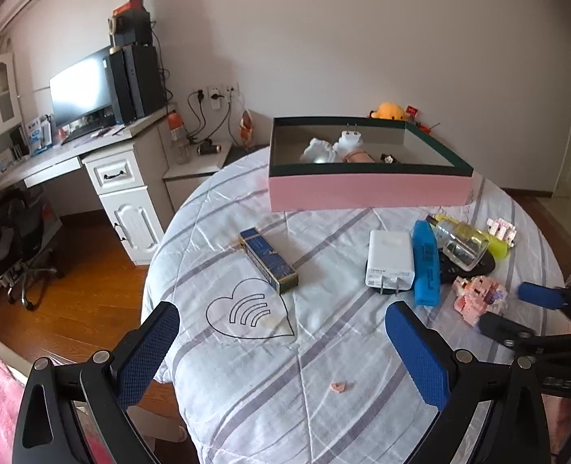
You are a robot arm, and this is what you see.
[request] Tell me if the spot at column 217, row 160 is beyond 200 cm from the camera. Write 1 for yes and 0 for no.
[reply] 0
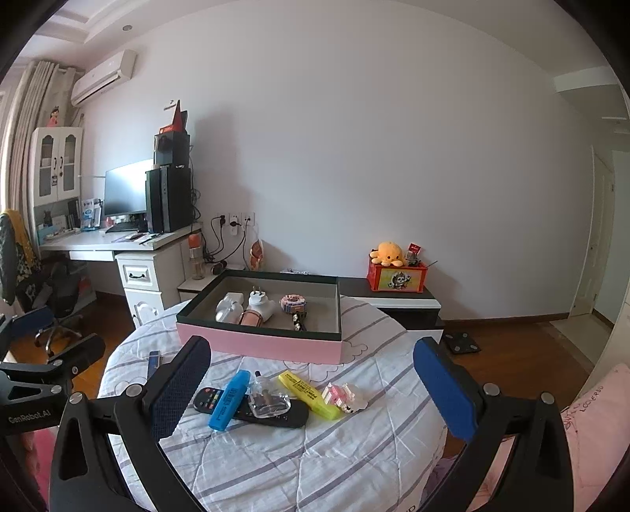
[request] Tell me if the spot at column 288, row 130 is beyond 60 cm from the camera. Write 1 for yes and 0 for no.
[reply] 1
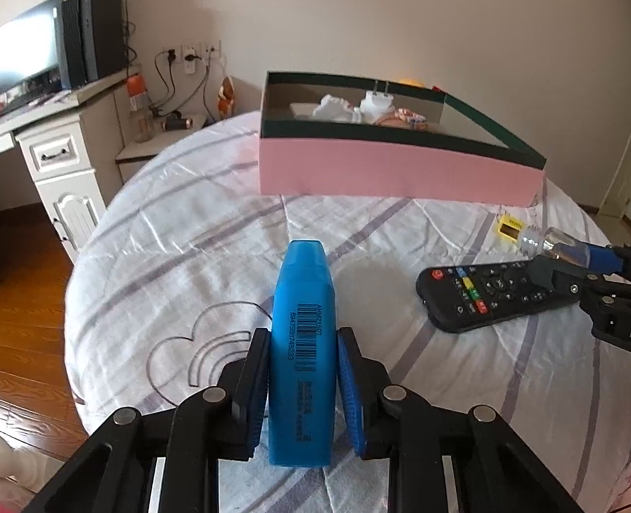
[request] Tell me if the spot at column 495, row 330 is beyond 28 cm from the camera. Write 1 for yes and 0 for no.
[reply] 0
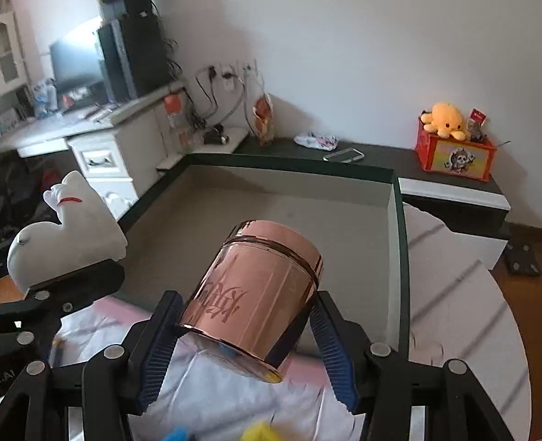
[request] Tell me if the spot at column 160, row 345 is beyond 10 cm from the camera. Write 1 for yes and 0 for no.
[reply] 0
